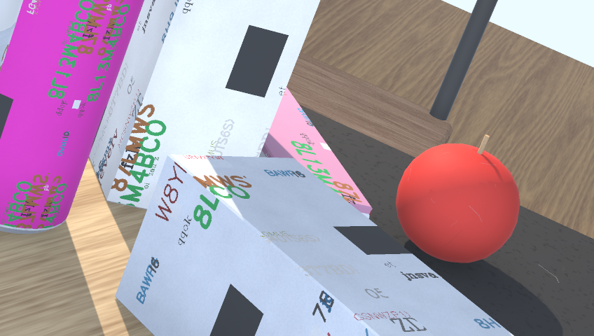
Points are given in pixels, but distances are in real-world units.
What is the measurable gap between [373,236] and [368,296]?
0.199ft

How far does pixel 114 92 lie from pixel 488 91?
3801 millimetres

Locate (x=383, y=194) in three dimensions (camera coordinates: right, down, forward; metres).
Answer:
(0.048, 0.014, 0.980)

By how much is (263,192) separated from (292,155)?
6.37 inches

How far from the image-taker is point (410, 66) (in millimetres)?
4559

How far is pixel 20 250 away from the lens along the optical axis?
75.6 cm

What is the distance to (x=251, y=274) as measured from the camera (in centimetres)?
68.6

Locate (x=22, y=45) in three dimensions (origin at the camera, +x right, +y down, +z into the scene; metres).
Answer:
(-0.113, -0.051, 0.731)

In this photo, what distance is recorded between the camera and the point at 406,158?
41.33 inches

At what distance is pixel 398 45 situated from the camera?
469.1cm

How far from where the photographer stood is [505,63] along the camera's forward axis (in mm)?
4930

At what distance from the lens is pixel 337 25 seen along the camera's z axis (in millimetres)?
4655

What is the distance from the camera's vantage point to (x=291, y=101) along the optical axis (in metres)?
0.958

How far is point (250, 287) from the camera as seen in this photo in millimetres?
687

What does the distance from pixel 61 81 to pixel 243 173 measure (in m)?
0.085

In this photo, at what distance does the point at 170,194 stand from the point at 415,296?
112 millimetres

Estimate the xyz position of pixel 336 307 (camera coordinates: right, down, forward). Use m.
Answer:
(0.015, 0.051, 0.653)

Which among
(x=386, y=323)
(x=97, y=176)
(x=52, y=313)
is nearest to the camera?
(x=386, y=323)

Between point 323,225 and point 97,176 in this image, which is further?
point 97,176

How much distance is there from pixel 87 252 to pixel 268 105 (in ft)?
0.385

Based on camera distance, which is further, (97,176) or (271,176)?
(97,176)

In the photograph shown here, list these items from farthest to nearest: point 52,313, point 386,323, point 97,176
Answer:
point 97,176, point 52,313, point 386,323
